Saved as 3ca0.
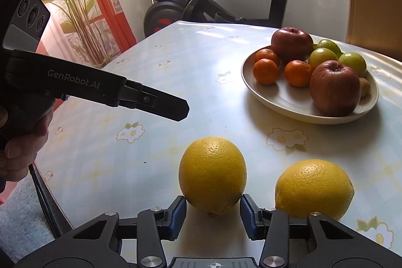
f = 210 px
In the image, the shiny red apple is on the right.
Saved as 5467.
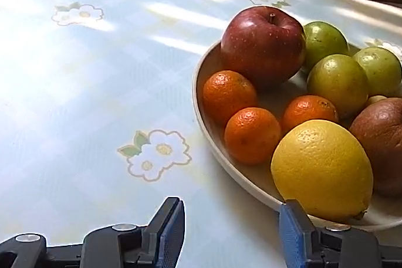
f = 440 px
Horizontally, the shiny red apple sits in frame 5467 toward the right.
